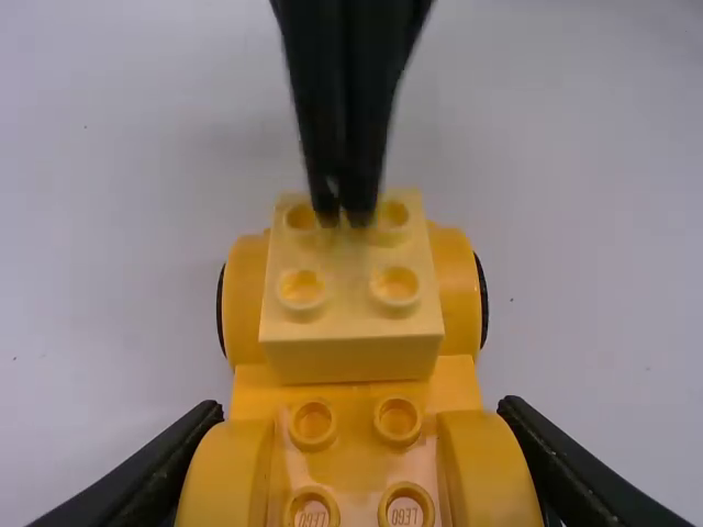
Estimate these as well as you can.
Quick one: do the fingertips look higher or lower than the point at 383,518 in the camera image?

higher

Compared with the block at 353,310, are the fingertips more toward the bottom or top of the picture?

bottom

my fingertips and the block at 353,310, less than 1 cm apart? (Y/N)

N

